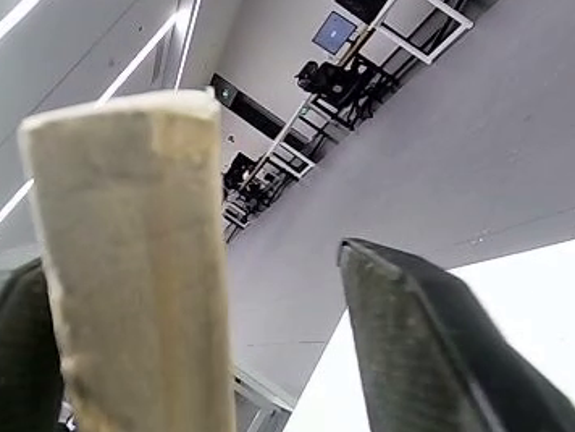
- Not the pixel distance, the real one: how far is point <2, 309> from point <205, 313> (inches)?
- It comes to 1.1 inches.
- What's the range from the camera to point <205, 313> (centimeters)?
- It's 7.3 centimeters away.
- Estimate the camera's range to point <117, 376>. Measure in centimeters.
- 7.1 centimeters from the camera.
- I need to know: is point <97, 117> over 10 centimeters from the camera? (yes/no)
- no
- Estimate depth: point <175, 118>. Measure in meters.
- 0.065 meters or so.
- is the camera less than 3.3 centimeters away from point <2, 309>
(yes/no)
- no
